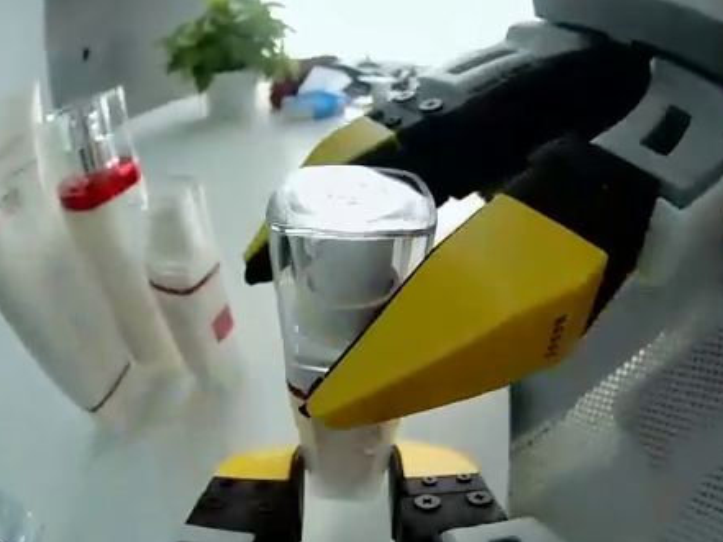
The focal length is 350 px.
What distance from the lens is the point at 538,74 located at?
0.247 feet

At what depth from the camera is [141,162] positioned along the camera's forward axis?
525mm

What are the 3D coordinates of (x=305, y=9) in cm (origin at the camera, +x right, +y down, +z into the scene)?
(-30.5, -167.5, 172.4)

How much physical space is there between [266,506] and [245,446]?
4.05 inches

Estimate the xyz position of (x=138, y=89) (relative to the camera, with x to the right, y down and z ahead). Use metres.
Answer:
(-1.698, -1.484, 2.043)

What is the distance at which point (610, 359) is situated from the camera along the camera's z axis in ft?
0.515

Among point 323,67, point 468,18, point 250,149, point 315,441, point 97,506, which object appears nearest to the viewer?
point 315,441

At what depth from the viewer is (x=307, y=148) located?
557 millimetres

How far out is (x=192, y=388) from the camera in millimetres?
180

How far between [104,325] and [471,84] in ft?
0.573

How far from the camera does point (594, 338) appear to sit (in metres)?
0.168

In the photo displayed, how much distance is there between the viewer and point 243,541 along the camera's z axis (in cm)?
5.1

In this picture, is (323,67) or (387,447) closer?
(387,447)

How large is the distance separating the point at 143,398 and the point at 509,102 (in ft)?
0.743

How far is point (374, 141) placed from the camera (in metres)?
0.076

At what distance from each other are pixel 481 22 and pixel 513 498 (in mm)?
2288

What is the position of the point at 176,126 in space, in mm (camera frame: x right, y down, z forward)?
(-469, -386, 755)

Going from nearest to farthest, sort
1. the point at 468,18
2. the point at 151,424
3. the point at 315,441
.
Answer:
the point at 315,441 → the point at 151,424 → the point at 468,18

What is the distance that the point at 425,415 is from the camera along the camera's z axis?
0.180m

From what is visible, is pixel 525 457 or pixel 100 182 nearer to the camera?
pixel 100 182

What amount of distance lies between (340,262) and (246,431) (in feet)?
0.506

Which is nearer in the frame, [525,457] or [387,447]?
[387,447]

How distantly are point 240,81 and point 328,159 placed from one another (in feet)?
2.780
